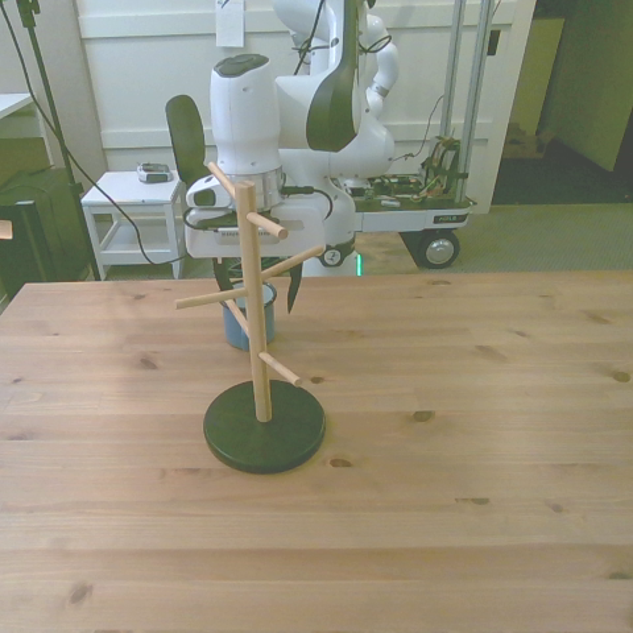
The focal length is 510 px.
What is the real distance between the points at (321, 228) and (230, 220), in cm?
12.7
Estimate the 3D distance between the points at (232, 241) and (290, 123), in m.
0.176
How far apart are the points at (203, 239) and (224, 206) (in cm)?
7.1
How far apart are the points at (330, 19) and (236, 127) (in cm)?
24.5
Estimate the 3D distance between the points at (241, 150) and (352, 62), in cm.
20.5
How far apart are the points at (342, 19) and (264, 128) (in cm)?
22.5
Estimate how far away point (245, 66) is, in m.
0.598
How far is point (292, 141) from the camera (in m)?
0.696
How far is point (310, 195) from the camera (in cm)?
69.2
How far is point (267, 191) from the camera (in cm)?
66.5
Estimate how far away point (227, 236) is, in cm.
72.4
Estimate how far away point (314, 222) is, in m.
0.694
